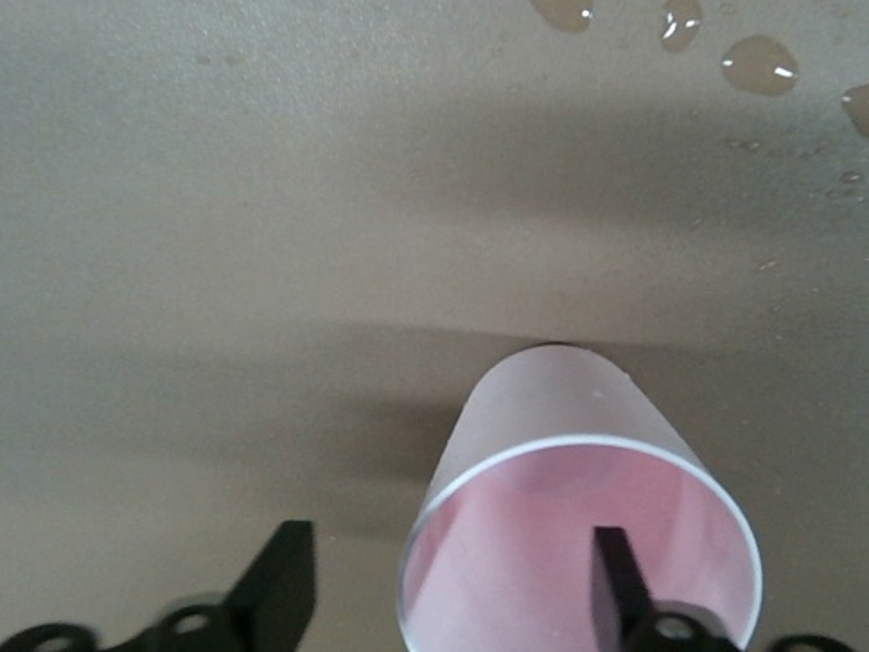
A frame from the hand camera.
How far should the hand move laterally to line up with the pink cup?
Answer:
Roughly 8 mm right.
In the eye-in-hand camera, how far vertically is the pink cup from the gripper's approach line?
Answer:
Target offset 15 mm down.
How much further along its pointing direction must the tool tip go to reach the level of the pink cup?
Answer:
I'd say 12 mm.
